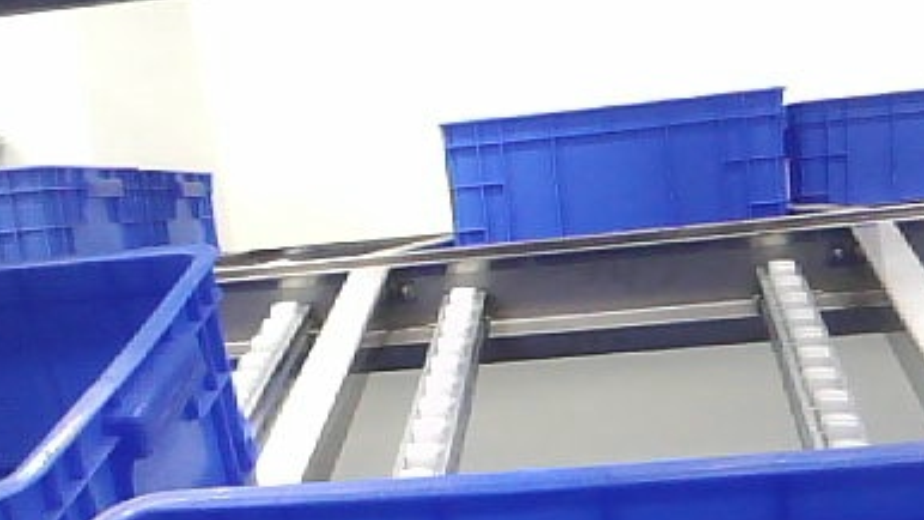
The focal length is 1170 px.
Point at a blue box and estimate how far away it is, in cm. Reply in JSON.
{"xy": [676, 161], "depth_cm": 139.8}
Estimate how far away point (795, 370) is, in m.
0.874
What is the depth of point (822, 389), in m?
0.831
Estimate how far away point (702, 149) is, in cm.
139.1
